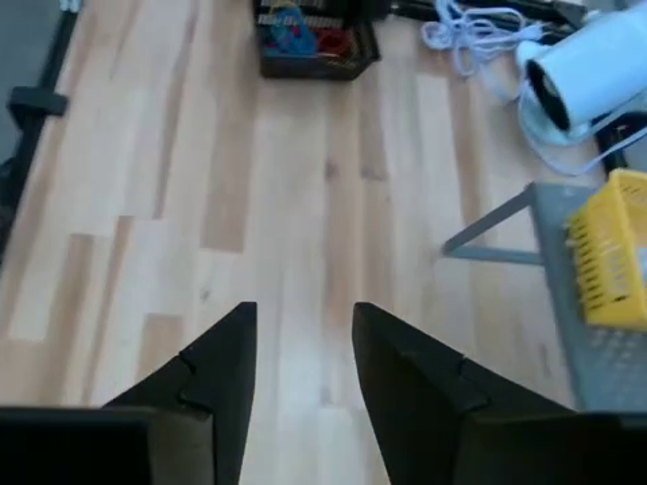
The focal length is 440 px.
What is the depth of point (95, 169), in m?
0.47
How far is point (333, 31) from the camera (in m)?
0.59
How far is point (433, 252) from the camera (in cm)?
50.5
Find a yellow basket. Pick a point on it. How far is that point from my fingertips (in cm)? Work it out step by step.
Where the fingertips would meet: pixel (307, 318), depth ≈ 10.9 cm
Yellow basket: pixel (639, 197), depth ≈ 32.2 cm
Ahead = object depth - fingertip depth = 32.2 - 10.9 = 21.3 cm
Right of the fingertips ≈ 26.9 cm
Down from the fingertips ≈ -5.4 cm
Distance = √(ahead² + right² + down²) = √(21.3² + 26.9² + (-5.4)²) = 34.7 cm
